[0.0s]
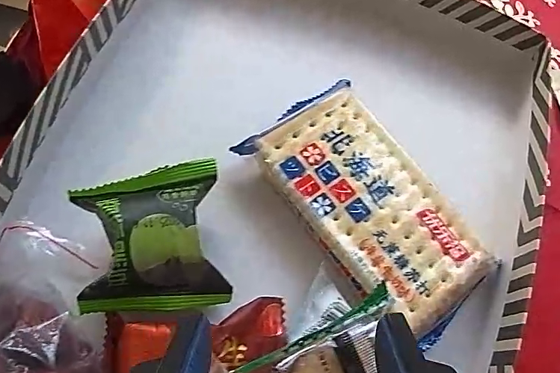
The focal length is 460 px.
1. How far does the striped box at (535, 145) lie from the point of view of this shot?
It's roughly 206 mm from the lens.
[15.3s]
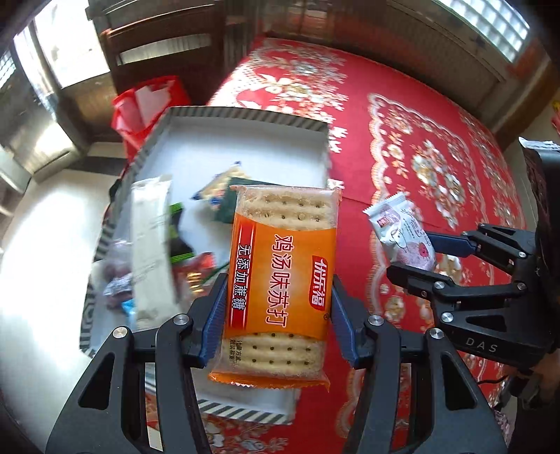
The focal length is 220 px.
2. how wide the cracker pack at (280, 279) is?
Approximately 53 mm.
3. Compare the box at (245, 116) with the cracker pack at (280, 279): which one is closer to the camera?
I'd say the cracker pack.
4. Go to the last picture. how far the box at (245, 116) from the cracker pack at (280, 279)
That's roughly 232 mm.
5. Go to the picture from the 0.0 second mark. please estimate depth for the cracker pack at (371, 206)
The cracker pack at (371, 206) sits about 192 mm away.
